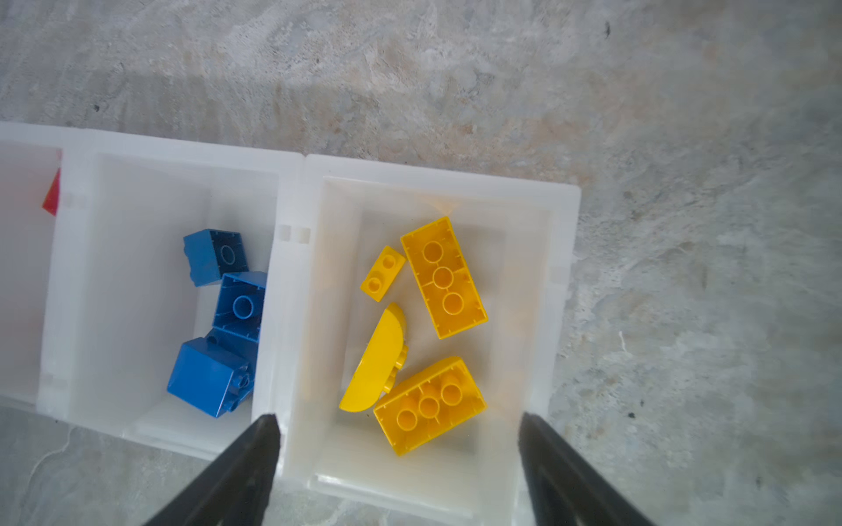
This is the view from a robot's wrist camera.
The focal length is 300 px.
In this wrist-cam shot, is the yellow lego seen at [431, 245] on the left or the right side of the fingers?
Right.
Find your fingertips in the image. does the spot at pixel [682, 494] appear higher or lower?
Lower.
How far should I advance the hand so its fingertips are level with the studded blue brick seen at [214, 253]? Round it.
0.11 m.
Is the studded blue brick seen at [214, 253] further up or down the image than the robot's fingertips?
Up.
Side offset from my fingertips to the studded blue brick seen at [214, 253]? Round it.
Left: 0.13 m.
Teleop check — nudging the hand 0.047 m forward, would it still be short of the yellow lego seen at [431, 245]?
Yes.
